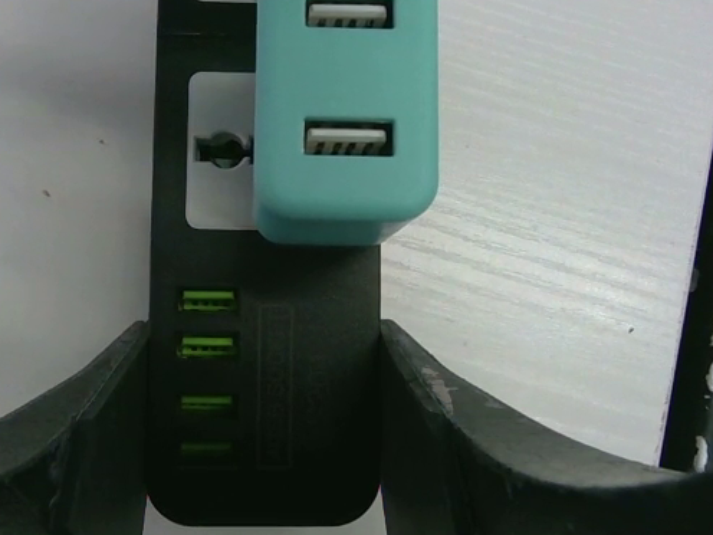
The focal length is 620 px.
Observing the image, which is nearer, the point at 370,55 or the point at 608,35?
the point at 370,55

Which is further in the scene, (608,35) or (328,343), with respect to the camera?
(608,35)

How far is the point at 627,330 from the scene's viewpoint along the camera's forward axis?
17.2cm

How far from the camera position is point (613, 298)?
0.565 feet

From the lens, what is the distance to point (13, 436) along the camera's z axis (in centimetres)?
7.7

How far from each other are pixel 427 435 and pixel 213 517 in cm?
5.4

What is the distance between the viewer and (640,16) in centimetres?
18.3

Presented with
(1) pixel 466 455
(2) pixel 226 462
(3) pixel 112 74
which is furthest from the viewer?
(3) pixel 112 74

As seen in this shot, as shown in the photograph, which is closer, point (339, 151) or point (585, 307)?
point (339, 151)

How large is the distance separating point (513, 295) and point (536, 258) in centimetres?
1.2

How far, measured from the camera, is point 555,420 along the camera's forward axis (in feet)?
0.547

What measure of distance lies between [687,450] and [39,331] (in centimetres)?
16.9

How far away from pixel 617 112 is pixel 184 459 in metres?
0.144

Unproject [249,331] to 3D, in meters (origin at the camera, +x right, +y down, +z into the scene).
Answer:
(-0.022, 0.013, 0.127)

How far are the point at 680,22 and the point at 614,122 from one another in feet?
0.119

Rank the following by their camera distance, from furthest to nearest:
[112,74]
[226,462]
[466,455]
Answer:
[112,74], [226,462], [466,455]

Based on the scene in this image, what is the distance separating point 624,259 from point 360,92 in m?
0.114

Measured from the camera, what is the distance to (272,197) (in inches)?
3.35

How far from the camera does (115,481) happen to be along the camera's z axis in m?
0.097

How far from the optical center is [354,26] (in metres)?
0.090

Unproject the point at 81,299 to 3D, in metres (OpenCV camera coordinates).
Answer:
(-0.073, 0.009, 0.156)

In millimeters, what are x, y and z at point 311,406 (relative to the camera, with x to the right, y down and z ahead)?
(-10, 28, 127)

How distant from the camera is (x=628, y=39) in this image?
0.598 ft
